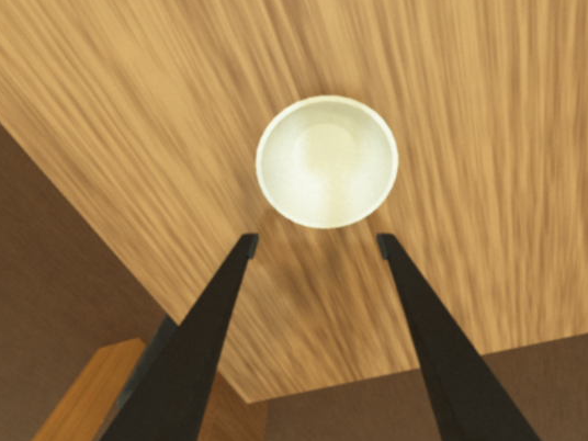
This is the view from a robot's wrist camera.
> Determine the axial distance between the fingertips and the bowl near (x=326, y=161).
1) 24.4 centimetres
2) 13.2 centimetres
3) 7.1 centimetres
3) 7.1 centimetres
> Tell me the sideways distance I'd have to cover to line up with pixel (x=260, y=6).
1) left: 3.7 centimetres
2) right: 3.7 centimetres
1) left: 3.7 centimetres
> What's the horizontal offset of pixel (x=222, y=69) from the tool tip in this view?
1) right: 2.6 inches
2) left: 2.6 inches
2) left: 2.6 inches
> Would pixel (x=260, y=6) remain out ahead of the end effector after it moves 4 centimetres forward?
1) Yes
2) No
1) Yes
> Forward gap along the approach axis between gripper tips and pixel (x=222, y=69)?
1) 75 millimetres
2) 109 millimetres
1) 75 millimetres
